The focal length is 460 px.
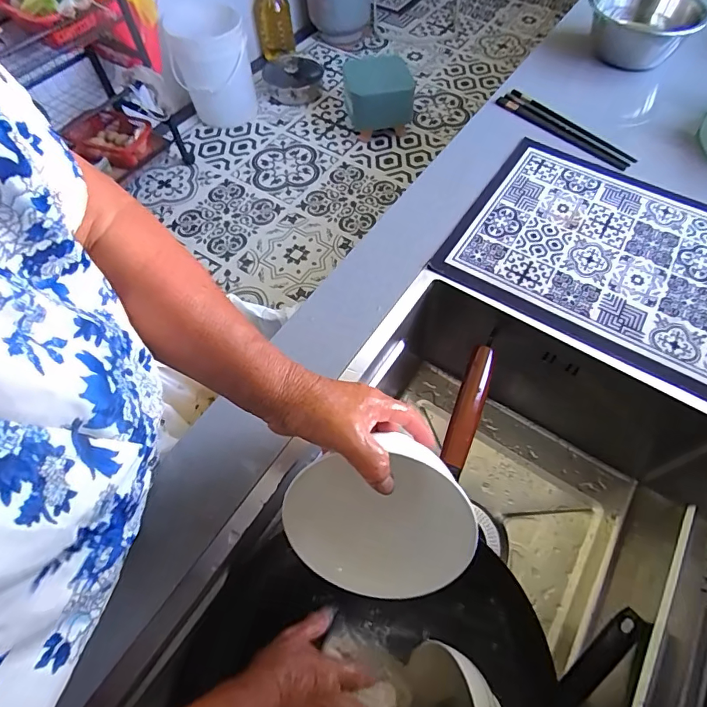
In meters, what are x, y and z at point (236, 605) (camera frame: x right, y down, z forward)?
(-0.119, 0.259, 0.511)

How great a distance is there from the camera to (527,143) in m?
0.678

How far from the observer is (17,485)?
20.8cm

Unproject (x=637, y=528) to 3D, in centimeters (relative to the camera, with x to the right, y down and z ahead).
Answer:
(37.2, 22.6, 59.9)

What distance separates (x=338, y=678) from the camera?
0.483m

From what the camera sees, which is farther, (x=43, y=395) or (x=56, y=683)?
(x=56, y=683)

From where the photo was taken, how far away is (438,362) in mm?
700

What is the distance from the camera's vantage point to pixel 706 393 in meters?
0.472

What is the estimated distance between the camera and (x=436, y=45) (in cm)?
236.4

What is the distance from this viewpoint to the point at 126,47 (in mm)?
1488

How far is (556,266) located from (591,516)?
1.084 ft

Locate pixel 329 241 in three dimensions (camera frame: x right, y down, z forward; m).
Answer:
(-0.088, -0.422, 1.694)

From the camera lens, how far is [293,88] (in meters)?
2.056

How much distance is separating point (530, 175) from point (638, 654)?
575 mm

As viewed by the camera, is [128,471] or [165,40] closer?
[128,471]

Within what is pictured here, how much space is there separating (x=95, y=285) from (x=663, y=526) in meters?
0.680

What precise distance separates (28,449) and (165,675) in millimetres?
369

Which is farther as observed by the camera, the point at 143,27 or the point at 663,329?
the point at 143,27

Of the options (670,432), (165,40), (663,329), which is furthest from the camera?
(165,40)

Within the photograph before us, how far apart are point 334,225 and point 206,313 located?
4.829ft

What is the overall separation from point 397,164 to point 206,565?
1.801 meters

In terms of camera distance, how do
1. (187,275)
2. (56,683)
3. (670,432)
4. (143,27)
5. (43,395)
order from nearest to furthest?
1. (43,395)
2. (56,683)
3. (187,275)
4. (670,432)
5. (143,27)

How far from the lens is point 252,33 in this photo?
219.7cm
